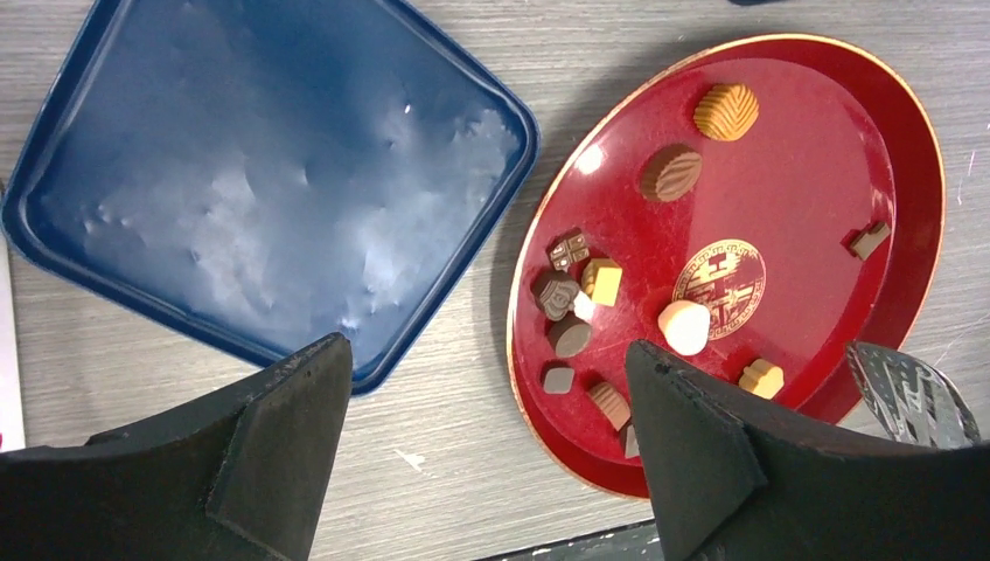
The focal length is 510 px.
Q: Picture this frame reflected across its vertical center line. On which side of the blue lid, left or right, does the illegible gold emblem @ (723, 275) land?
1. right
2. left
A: 2.
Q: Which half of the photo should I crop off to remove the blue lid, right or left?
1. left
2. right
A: 1.
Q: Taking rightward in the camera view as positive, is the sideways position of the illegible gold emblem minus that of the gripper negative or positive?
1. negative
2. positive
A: 2.
